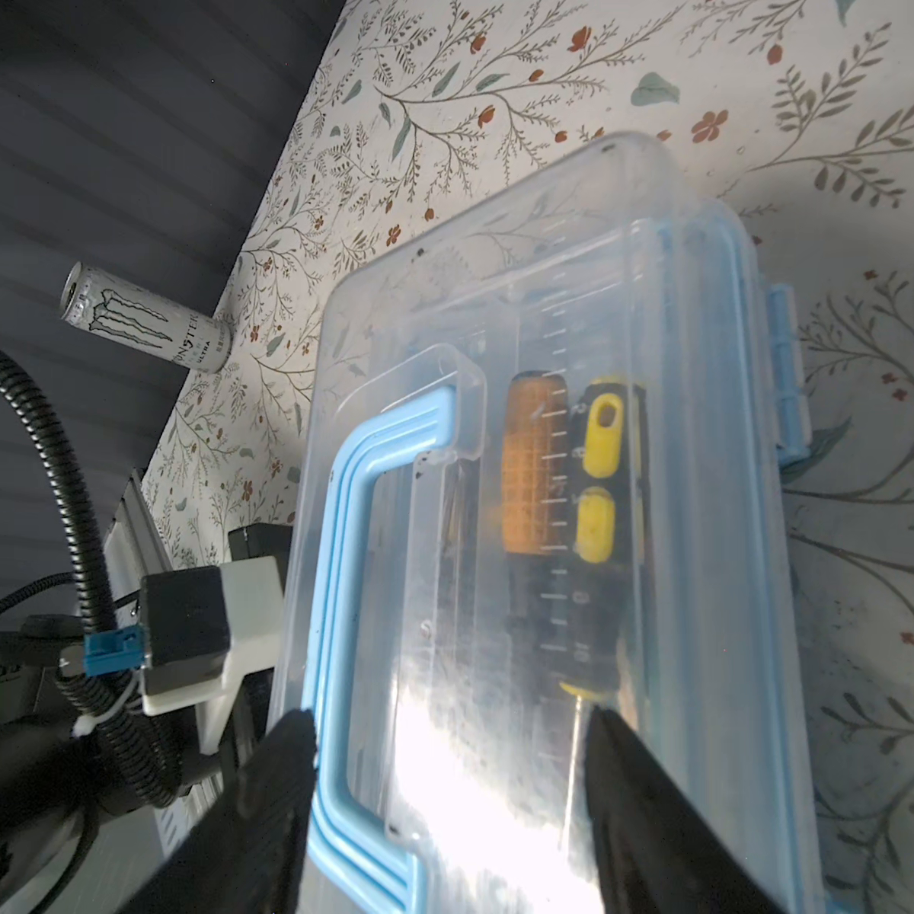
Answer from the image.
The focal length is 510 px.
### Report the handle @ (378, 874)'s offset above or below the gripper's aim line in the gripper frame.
6.3 centimetres down

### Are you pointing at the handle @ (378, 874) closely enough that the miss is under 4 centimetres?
no

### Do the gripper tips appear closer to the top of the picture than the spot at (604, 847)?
yes

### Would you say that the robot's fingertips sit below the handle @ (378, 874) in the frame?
no

